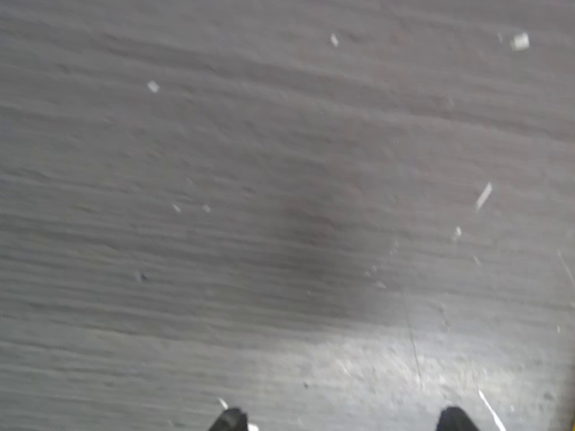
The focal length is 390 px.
Distance between point (4, 266) and point (398, 226) please
In cm, please. Leave out the unit. 14.7
how far away is point (223, 77) from point (190, 98)
In cm, please. Leave out the unit. 1.4
What is the Euclidean distance between point (30, 212) and point (158, 94)? In cm, please. Leave out the unit. 6.2
Distance of point (30, 212) from the lens? In cm, please. Leave out the unit. 15.2
Distance of point (190, 98) from the lens? In cm, please. Leave out the unit. 14.7
If I'm looking through this camera, how far away is point (0, 387)? In cm, please. Leave out the unit. 15.7
